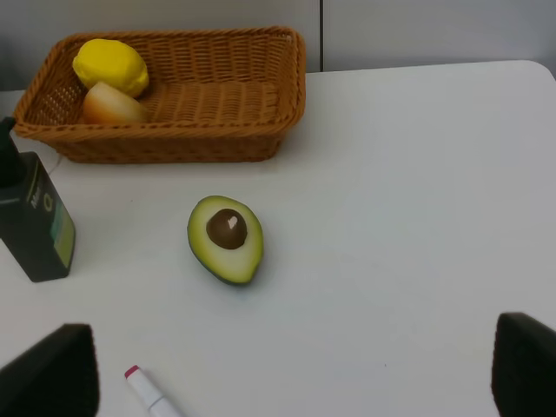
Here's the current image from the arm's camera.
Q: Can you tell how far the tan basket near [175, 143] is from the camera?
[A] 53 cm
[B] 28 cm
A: [A] 53 cm
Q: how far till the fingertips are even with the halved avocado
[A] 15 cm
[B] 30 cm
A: [B] 30 cm
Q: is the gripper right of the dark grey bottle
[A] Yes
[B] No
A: [A] Yes
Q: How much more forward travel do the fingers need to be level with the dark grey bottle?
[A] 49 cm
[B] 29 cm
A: [B] 29 cm
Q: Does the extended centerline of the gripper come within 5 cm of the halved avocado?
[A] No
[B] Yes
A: [A] No
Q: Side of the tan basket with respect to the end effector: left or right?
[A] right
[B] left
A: [B] left
